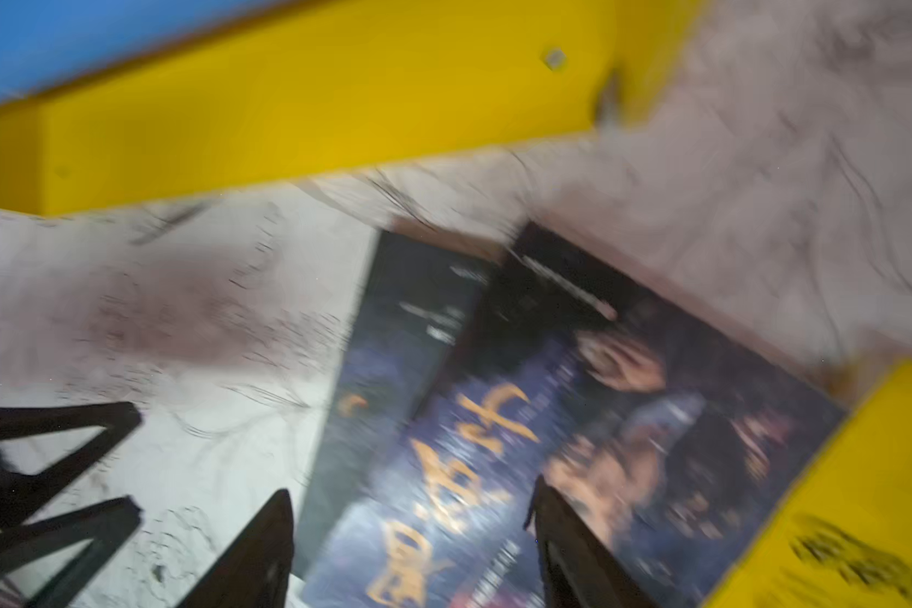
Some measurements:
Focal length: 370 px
1. which way does the yellow cartoon book at 841,568 need to move to get to the black wolf-cover book at 590,388? left or right?
left
2. With the yellow cartoon book at 841,568 as the goal, is the required motion of the cover at 426,284 to the left or to the right in the image?
right
3. Which direction on screen, down or up, brings the cover at 426,284 to the black wolf-cover book at 590,388?
down
